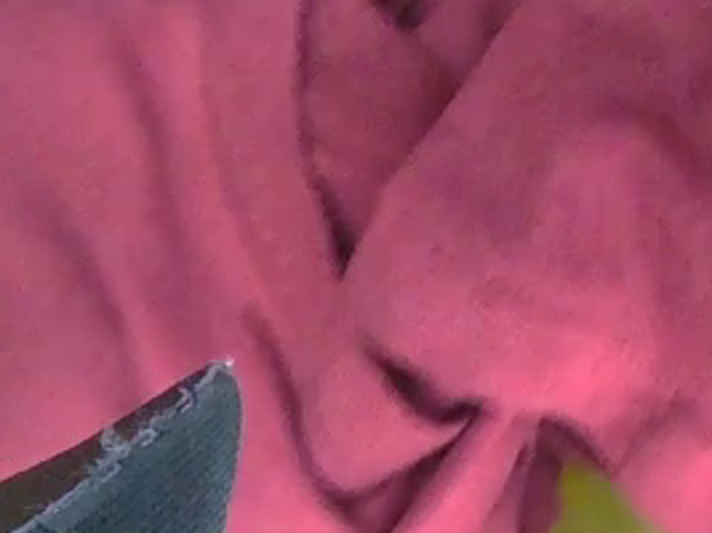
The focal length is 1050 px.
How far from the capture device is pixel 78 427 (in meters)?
0.219

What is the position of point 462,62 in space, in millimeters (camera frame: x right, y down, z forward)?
(21, -40, 207)

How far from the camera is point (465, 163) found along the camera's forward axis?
18.5 centimetres

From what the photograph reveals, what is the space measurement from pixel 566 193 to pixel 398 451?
5.7cm

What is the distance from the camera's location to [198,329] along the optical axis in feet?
0.687

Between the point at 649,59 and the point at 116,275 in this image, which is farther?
the point at 116,275

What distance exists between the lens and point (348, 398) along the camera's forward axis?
194 millimetres

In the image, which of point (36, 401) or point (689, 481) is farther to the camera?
point (36, 401)

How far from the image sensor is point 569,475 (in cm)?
26.0

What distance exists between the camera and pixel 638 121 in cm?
18.2

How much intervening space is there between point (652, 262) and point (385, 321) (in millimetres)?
48

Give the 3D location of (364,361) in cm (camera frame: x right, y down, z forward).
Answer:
(0.2, 1.7, 19.1)

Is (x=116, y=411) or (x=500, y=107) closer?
(x=500, y=107)

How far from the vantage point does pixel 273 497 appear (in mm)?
206

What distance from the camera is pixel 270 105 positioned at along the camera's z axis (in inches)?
7.82

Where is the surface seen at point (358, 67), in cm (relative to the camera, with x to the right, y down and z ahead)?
(0.1, -3.8, 20.3)

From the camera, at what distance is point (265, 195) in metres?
0.200

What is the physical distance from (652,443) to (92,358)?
110 mm

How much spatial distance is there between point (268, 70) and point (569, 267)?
0.219 ft

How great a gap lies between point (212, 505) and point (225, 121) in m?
0.084

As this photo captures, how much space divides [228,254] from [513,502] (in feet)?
0.249
